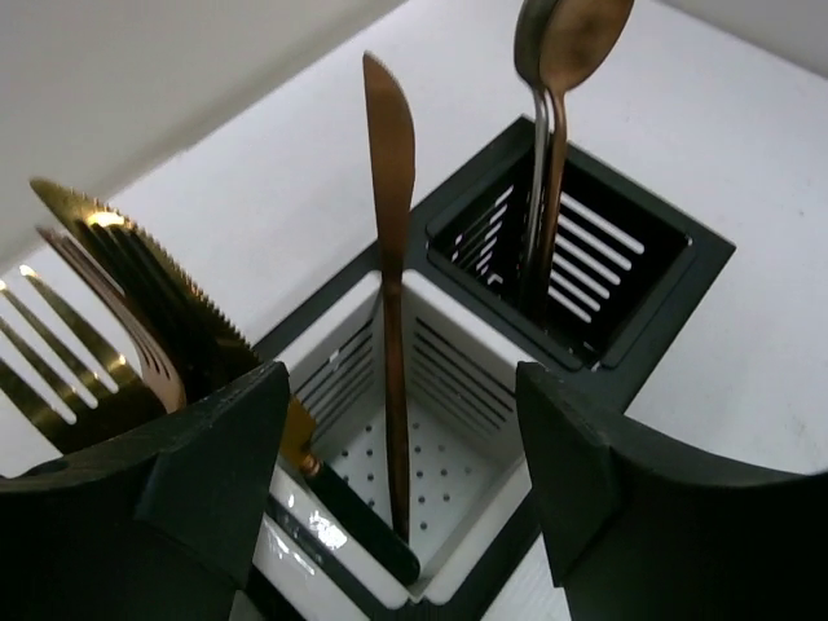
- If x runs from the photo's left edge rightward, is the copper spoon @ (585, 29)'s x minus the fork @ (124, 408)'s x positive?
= yes
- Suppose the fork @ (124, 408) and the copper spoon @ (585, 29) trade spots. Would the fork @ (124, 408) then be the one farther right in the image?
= yes
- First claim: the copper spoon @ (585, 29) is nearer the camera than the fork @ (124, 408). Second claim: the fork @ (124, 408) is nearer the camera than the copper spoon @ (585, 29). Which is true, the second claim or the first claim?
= the second claim
